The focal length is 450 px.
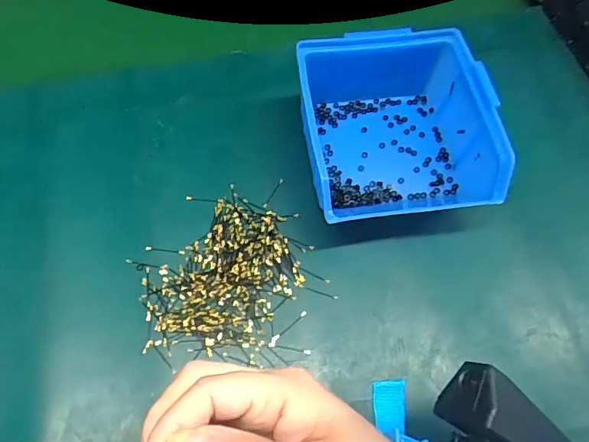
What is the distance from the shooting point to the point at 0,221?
32.4 cm

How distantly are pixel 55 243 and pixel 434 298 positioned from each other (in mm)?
271

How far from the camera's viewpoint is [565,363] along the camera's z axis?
30.0cm

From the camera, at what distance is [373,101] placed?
1.241 ft

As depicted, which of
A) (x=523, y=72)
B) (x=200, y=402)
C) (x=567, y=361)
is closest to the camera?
(x=200, y=402)

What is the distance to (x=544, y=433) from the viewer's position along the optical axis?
21.2 centimetres

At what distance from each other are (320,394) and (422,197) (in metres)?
0.202

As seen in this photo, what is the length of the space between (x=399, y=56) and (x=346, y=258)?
0.162 m

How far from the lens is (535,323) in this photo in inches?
12.12

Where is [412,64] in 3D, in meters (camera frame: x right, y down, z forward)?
(0.094, -0.124, 0.360)

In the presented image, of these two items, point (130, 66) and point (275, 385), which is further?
point (130, 66)

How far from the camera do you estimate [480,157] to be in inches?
12.38

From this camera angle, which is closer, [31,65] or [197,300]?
[197,300]

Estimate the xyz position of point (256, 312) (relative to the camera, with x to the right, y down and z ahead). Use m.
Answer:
(-0.025, 0.061, 0.302)

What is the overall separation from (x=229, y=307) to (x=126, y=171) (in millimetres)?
135

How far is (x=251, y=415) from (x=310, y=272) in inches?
5.81

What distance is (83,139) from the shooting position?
359mm

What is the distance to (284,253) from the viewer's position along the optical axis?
31.8 centimetres

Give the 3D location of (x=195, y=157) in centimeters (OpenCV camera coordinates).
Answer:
(-7.7, -4.9, 35.2)

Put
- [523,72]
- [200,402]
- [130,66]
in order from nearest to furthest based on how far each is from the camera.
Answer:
[200,402] → [130,66] → [523,72]

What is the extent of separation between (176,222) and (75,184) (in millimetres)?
86

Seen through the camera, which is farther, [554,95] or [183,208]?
[554,95]

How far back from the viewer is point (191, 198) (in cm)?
33.6
